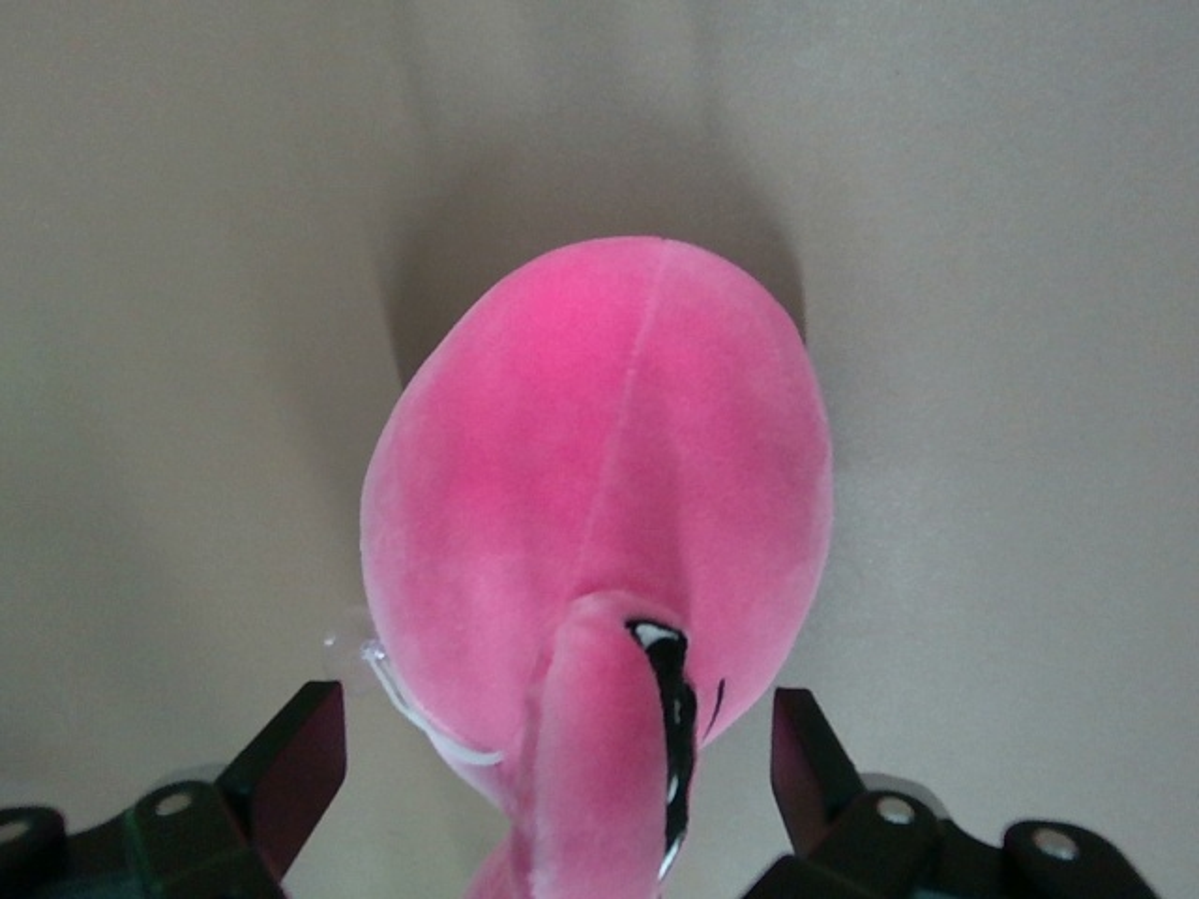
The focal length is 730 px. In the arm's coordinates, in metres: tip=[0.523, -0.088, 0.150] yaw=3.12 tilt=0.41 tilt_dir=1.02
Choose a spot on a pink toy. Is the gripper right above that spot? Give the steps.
Pink toy: pixel (596, 497)
Spot straight below the gripper: (559, 731)
Error right in the picture: about 0.006 m
Error up in the picture: about 0.051 m
Picture right, in the arm's axes = (cos(yaw), sin(yaw)) = (cos(3.12), sin(3.12)) = (-1.000, 0.022)
Picture up, in the arm's axes = (-sin(yaw), cos(yaw)) = (-0.022, -1.000)
Move = error right * picture right + error up * picture up = 0.006 * (-1.000, 0.022) + 0.051 * (-0.022, -1.000) = (-0.007, -0.051) m
Goal = tip + move = (0.523, -0.088) + (-0.007, -0.051) = (0.516, -0.139) m
Length of the move = sqrt((-0.007)^2 + (-0.051)^2) = 0.051 m
Lined up (within 0.02 m)? 0.051 >= 0.02, so no
